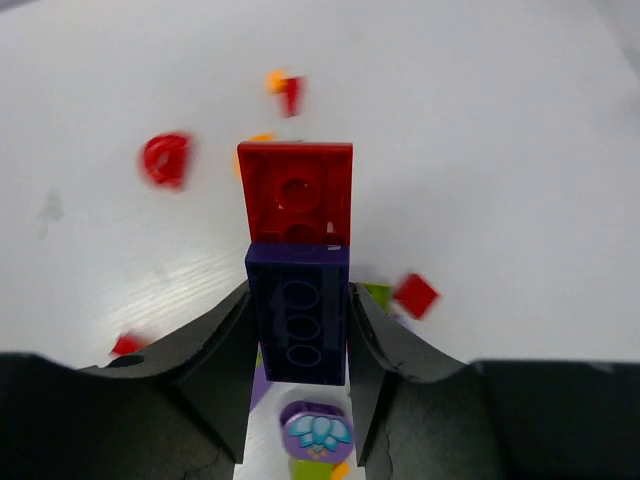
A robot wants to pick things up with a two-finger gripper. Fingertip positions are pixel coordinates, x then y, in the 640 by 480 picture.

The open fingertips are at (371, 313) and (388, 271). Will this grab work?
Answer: Yes

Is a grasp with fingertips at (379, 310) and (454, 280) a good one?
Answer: No

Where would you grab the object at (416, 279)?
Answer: [[395, 276], [434, 315]]

